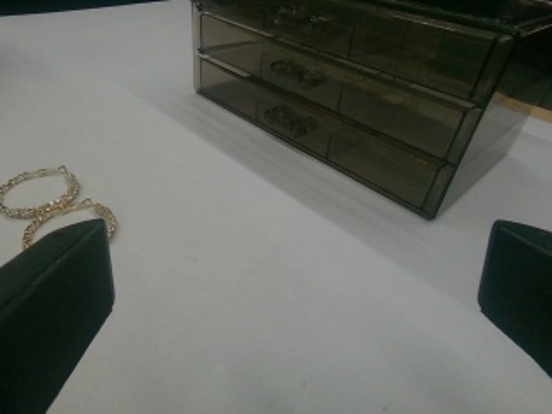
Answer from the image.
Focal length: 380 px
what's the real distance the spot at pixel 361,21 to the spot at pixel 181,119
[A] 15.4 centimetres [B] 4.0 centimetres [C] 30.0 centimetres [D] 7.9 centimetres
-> [A]
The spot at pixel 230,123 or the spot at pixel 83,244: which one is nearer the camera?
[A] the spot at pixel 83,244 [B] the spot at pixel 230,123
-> [A]
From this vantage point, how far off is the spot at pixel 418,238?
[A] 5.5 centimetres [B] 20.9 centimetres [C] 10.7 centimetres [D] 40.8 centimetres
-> [B]
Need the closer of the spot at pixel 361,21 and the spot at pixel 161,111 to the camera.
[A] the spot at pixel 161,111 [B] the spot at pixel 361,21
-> [B]
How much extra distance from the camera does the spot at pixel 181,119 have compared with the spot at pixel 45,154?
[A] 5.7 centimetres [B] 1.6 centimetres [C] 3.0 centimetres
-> [A]
